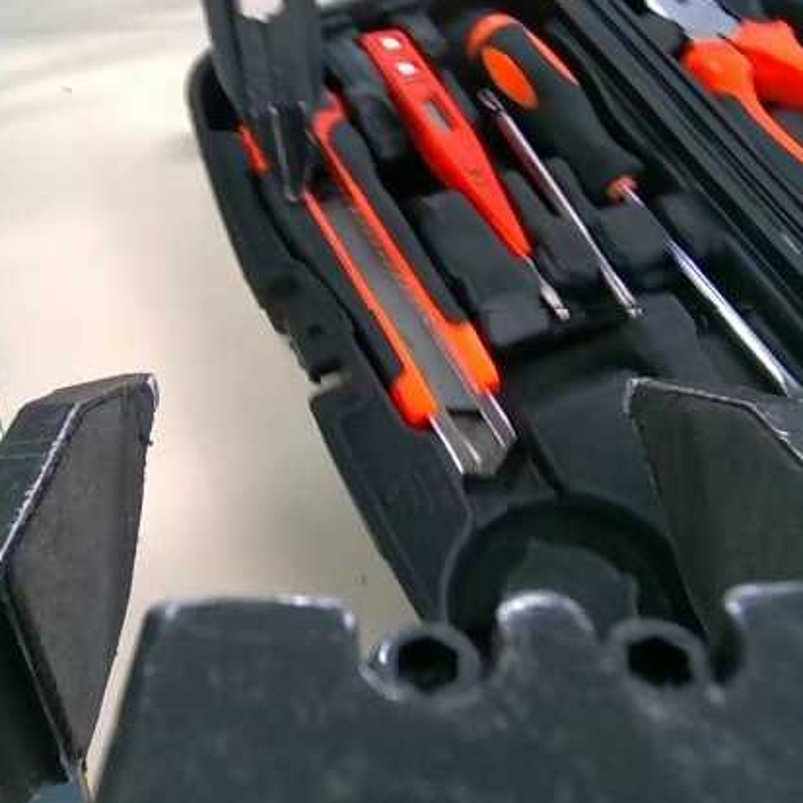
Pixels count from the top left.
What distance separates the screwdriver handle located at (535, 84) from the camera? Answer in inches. 9.8
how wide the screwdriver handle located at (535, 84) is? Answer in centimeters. 2.2
